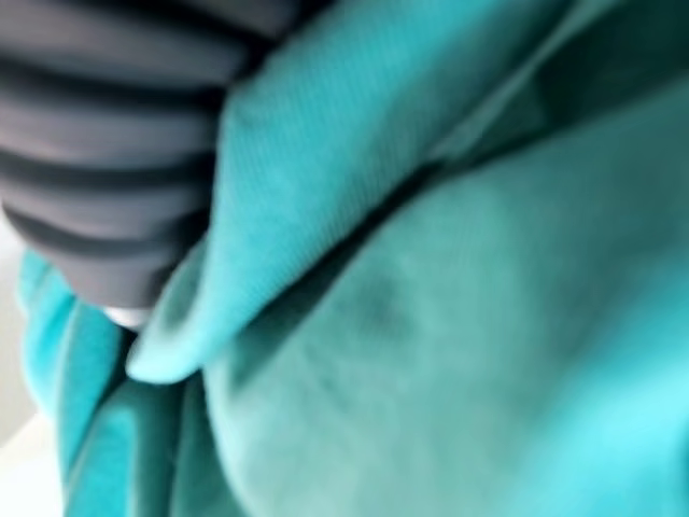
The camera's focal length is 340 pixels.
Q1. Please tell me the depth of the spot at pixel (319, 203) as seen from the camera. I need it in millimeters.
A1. 57 millimetres

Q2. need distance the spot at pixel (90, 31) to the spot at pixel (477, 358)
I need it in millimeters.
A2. 69 millimetres

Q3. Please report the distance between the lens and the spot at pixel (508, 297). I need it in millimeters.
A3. 52 millimetres

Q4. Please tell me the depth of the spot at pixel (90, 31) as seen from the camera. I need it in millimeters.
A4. 42 millimetres

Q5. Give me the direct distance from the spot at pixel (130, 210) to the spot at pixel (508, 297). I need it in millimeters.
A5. 64 millimetres

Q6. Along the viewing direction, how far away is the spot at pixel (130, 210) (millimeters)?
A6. 60 millimetres

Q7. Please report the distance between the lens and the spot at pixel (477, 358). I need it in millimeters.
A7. 53 millimetres

